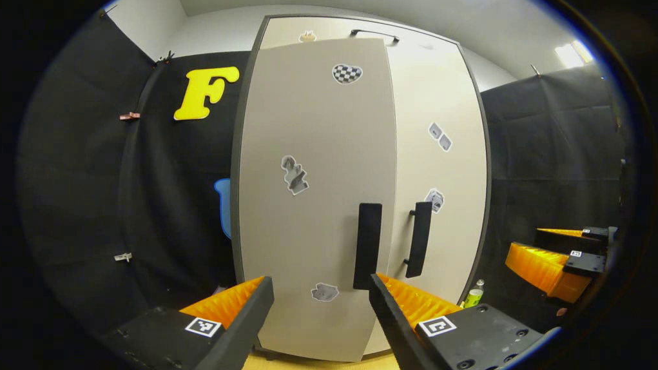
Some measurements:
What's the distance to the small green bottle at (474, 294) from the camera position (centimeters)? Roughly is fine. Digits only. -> 54
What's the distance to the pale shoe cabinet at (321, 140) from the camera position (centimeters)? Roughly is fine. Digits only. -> 29
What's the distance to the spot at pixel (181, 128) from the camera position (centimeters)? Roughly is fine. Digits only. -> 74
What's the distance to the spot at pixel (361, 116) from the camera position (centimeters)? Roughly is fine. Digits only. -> 28
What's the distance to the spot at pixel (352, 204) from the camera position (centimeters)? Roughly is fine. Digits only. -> 28
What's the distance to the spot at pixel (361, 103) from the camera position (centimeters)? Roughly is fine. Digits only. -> 28
